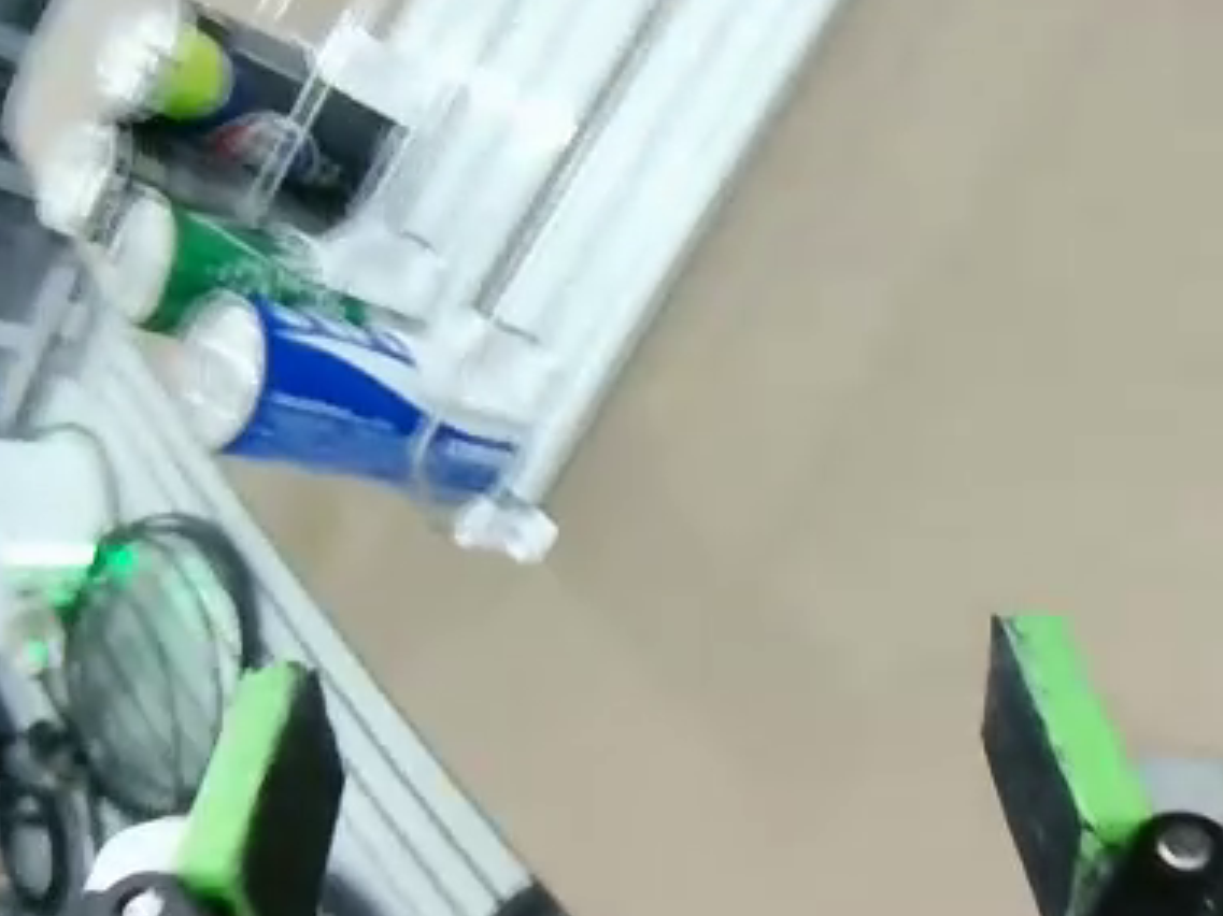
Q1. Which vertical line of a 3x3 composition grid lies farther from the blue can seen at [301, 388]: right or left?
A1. right

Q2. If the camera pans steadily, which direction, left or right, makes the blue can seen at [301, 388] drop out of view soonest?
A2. right

